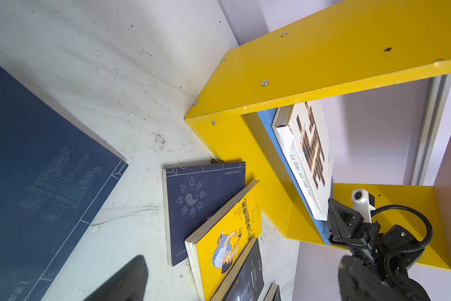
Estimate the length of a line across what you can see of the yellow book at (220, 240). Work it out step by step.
Physical span ≈ 20.6 cm
Opposite edges: (193, 276), (259, 190)
Span in pixels = √((259 - 193)² + (276 - 190)²) = 108 px
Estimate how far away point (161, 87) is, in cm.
28.2
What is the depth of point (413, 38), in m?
0.172
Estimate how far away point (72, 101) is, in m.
0.197
